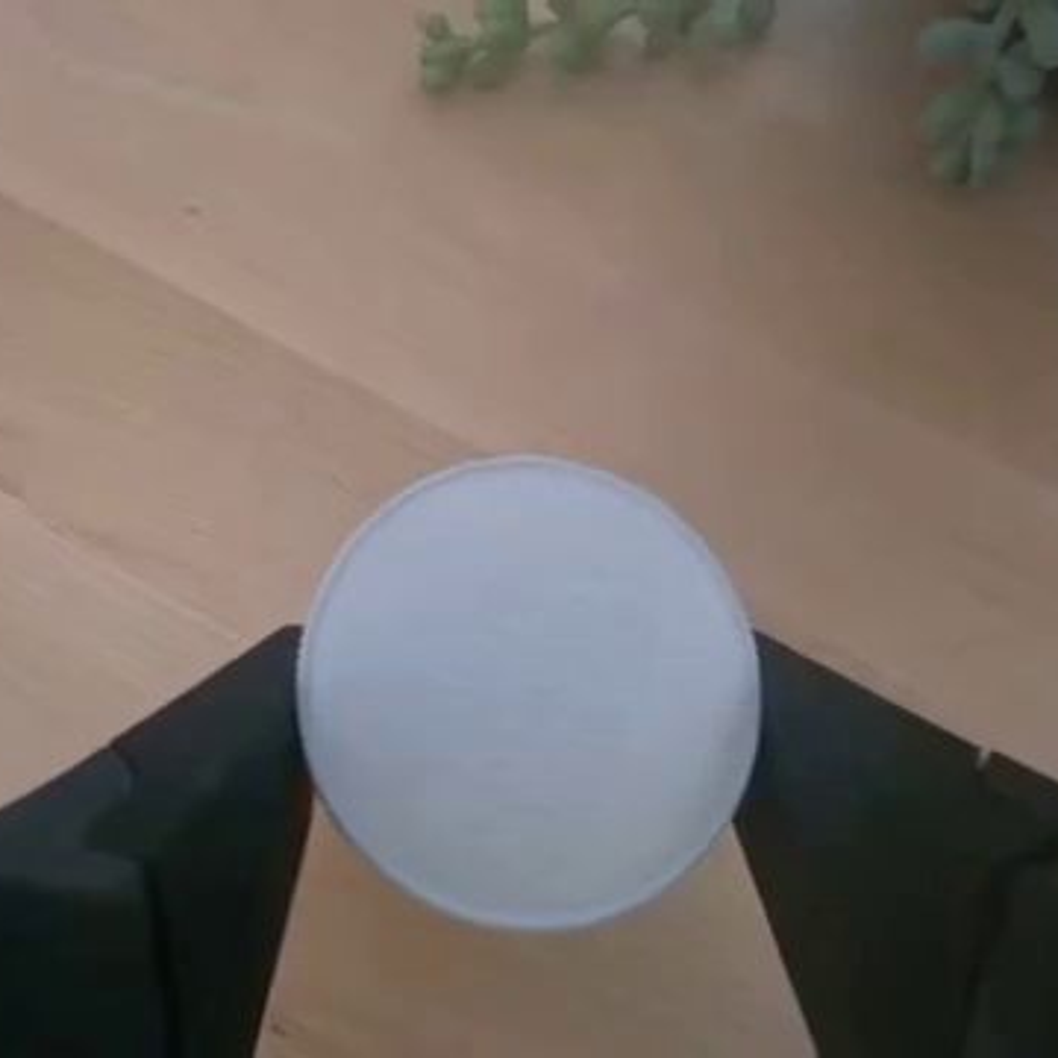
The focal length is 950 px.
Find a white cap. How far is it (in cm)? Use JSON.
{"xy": [527, 671], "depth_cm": 8.7}
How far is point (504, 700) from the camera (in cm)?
8.7
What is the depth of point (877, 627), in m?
0.155
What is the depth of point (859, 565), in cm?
15.8
